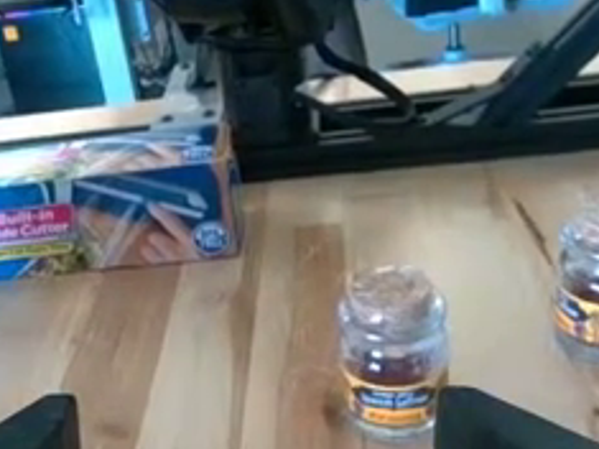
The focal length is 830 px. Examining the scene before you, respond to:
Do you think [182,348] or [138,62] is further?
[138,62]

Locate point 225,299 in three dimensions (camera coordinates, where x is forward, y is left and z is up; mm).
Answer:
(417, 39, -38)

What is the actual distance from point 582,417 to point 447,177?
0.21 metres

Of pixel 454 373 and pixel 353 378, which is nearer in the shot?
pixel 353 378

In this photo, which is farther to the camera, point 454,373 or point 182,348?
point 182,348

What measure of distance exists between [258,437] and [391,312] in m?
0.08

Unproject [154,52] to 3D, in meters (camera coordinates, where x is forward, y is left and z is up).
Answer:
(2.343, 0.418, 0.486)

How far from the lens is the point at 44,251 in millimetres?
450

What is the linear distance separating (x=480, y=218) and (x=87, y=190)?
0.21m

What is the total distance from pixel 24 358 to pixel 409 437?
0.621 ft

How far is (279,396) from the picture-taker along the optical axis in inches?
13.64

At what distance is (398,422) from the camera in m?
0.31

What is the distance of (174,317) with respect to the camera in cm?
40.7

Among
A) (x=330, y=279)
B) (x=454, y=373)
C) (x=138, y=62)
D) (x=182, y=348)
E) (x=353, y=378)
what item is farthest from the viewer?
(x=138, y=62)

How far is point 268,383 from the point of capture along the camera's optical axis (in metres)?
0.35

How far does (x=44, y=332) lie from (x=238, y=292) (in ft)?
0.33

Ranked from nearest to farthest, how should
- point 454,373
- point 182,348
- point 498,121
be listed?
point 454,373
point 182,348
point 498,121

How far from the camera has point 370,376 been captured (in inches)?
12.14

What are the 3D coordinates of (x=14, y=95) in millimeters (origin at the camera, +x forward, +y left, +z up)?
(2372, 845, 382)

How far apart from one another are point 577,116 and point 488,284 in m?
0.16

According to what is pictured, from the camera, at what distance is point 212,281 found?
43.3cm

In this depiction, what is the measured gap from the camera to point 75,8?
211.3cm

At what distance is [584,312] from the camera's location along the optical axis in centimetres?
34.5
